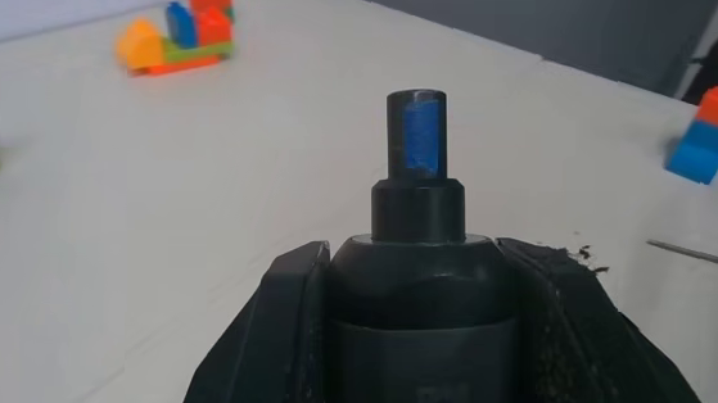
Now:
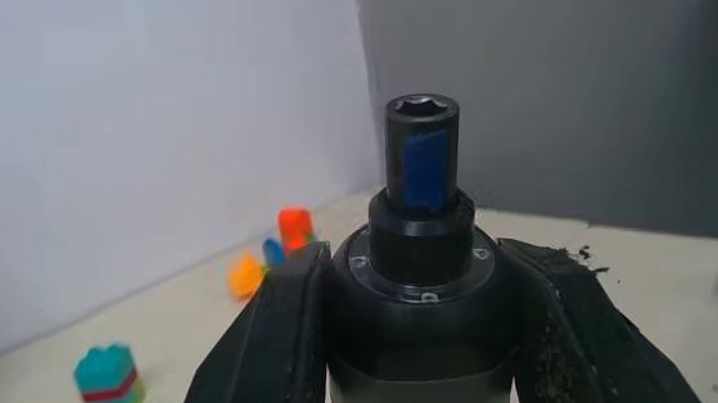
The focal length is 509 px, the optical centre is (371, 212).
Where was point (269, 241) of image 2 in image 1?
[173, 6]
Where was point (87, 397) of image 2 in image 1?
out of view
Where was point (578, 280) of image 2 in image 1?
on the gripper
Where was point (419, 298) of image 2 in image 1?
moved
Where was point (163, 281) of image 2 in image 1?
[30, 38]
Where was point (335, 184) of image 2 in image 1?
out of view
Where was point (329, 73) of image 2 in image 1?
out of view
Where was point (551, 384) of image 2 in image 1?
on the gripper
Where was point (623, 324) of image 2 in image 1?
on the gripper
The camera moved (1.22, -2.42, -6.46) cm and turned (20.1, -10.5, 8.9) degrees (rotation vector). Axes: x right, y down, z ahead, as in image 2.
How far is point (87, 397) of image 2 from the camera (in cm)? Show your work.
Match in image 1: out of view, so can't triangulate
Estimated depth ≈ 39.4 cm
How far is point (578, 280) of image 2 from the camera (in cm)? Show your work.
Match in image 1: it moves with the camera, so can't triangulate
Estimated depth ≈ 7.4 cm
